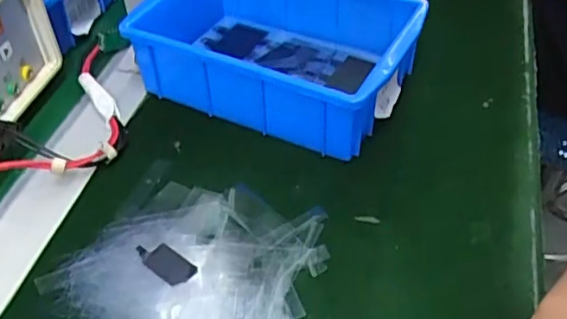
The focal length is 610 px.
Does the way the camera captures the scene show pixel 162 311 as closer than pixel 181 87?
Yes

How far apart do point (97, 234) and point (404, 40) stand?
0.798 ft

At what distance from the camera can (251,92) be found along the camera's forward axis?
1.373ft

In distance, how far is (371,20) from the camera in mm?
478

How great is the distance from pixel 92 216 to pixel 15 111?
114 millimetres

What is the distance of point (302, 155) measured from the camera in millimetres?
438

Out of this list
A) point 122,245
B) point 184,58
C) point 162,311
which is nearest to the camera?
point 162,311

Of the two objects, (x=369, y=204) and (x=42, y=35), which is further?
(x=42, y=35)

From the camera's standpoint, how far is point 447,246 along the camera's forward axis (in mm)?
378

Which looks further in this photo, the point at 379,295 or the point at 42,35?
the point at 42,35

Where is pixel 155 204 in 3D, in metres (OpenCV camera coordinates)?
(-0.085, 0.030, 0.409)

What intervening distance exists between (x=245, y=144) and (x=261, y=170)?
0.096ft

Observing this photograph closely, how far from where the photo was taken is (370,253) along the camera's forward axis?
0.38 m

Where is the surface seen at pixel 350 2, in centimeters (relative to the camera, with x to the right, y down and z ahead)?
(5.2, -12.2, 47.4)

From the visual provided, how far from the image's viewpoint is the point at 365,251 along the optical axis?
377 millimetres

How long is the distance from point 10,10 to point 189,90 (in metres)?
0.14

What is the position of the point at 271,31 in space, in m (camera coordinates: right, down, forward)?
(-0.010, -0.108, 0.514)

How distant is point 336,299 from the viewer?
1.165 ft

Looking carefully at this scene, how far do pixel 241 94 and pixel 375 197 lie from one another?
116 mm

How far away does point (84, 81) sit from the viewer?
1.582ft

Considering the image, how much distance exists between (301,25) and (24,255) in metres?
0.27

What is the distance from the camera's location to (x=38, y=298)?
0.36 metres

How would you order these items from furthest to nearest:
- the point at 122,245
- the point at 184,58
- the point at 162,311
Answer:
the point at 184,58 → the point at 122,245 → the point at 162,311
